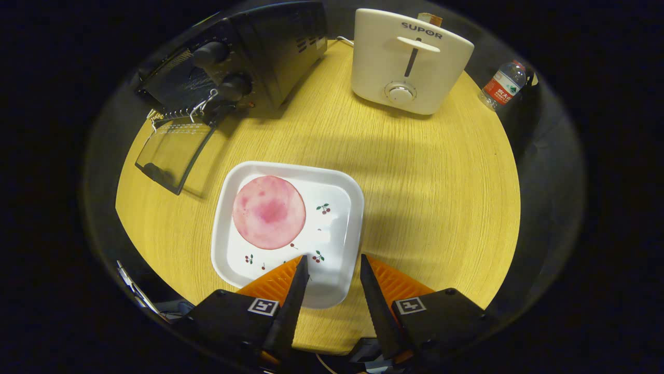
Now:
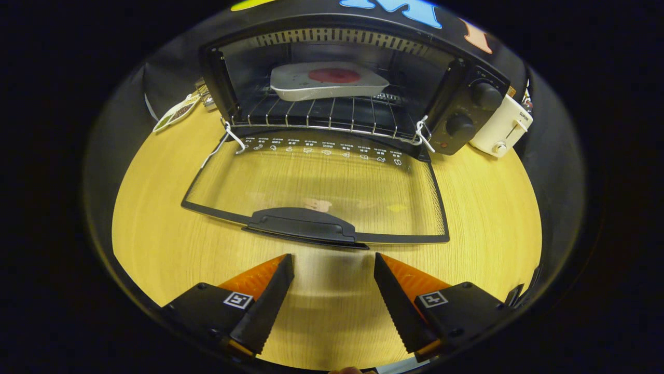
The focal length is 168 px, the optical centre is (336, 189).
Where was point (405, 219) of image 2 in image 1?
[205, 167]
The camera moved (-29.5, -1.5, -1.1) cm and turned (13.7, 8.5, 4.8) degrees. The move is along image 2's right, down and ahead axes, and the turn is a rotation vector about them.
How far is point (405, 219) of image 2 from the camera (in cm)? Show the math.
Same point in image 1: (205, 167)
Lens distortion: too large to triangulate
Depth ≈ 16.8 cm
